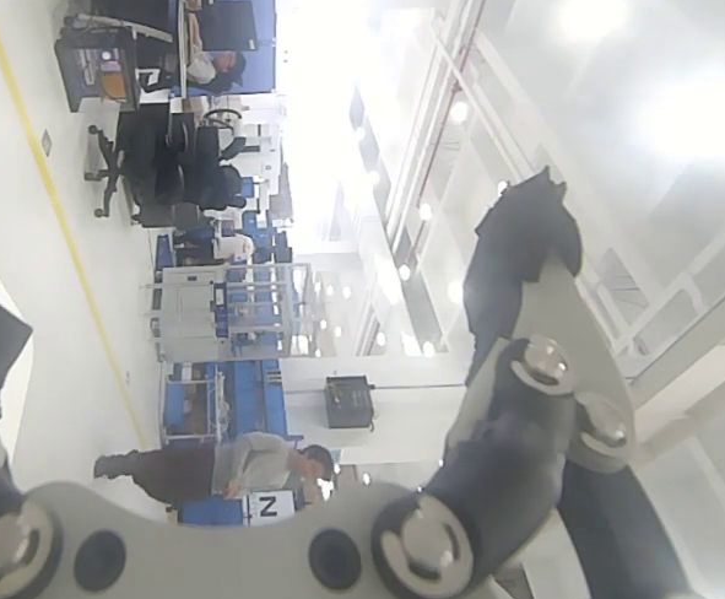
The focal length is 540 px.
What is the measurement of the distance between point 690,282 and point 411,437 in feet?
10.527

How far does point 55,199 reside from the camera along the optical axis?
263.6 cm

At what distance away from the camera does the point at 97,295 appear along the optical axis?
3.473 metres

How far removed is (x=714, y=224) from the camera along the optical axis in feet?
14.494

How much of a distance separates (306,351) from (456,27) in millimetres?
4116

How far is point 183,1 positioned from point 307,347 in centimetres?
476.9

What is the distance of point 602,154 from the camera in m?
4.989

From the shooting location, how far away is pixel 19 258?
7.410 feet

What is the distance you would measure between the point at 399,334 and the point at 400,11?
12.769 ft

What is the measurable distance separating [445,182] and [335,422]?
3102mm

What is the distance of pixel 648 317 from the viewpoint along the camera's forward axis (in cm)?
523.0

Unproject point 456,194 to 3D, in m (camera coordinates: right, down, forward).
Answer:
(1.046, -1.300, 6.728)

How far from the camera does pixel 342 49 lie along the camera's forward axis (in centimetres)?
591.1

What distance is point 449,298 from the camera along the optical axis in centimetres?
705.7

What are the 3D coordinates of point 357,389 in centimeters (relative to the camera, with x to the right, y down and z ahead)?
(-14.6, 91.3, 668.0)

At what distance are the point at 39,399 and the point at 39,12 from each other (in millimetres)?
1976

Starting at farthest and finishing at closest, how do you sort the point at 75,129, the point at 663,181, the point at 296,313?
the point at 296,313, the point at 663,181, the point at 75,129

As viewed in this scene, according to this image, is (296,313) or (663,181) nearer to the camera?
(663,181)

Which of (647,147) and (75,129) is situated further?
(647,147)

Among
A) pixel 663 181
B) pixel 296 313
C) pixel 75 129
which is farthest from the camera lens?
pixel 296 313

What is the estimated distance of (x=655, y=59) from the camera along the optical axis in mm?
4314

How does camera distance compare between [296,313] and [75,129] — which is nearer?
[75,129]

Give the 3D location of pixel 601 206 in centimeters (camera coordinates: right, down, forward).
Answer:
(195.0, -87.8, 519.8)
